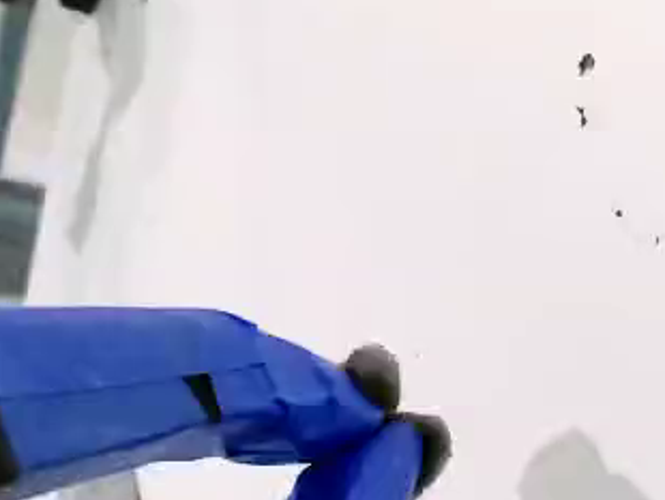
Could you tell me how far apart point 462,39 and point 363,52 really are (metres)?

about 0.051 metres

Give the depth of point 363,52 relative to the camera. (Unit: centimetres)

about 25.0 centimetres

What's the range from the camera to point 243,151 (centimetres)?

about 32.7 centimetres

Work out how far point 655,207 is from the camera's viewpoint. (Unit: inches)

about 5.5 inches

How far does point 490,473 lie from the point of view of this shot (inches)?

about 6.6 inches

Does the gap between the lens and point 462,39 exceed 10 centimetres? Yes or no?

yes

